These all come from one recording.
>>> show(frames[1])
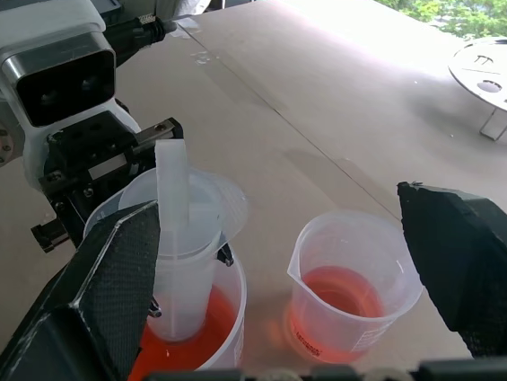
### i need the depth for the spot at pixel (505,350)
0.064 m.

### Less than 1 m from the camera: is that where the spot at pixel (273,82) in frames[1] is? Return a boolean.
True

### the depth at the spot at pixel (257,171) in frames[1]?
0.392 m.

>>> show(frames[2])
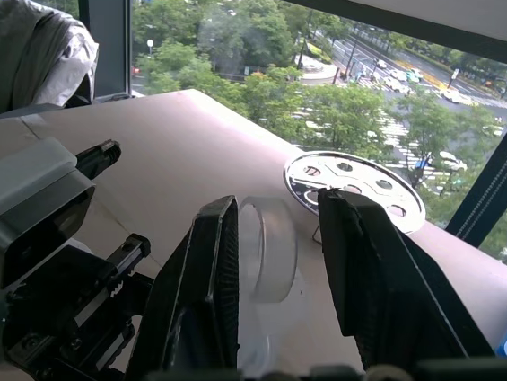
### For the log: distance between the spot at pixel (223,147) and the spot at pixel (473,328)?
0.606 m.

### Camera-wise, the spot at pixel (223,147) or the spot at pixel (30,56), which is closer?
The spot at pixel (223,147).

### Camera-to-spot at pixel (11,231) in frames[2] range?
0.109 m.

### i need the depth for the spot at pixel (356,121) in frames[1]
0.462 m.

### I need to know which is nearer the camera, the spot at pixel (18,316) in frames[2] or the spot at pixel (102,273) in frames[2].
The spot at pixel (18,316) in frames[2].

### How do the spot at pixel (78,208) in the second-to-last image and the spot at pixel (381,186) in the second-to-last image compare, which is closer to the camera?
The spot at pixel (78,208) in the second-to-last image.

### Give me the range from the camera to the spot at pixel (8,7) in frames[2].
0.847 m.

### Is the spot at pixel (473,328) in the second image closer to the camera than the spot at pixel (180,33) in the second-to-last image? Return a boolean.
True

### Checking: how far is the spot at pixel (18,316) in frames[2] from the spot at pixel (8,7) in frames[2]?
1.014 m.

